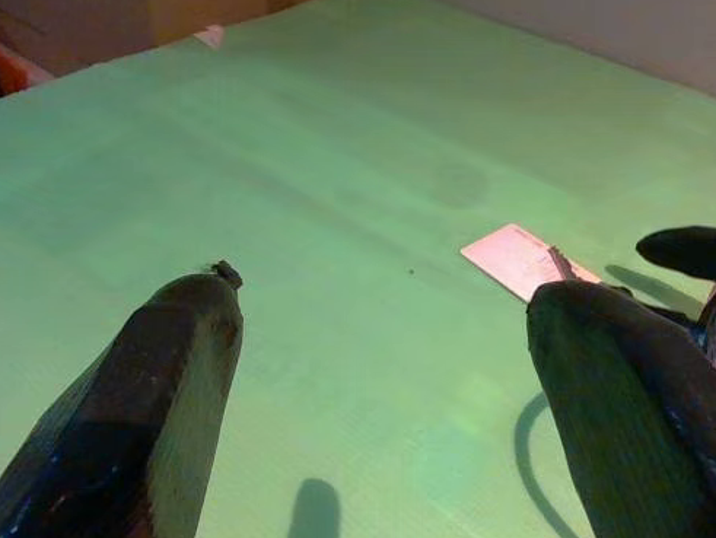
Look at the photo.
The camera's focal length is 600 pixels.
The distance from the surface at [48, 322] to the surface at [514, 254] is 0.252 m.
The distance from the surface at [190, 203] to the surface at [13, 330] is 0.123 m.
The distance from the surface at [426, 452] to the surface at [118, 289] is 0.174 m.
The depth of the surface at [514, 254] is 0.351 m.
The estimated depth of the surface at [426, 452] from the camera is 0.251 m.
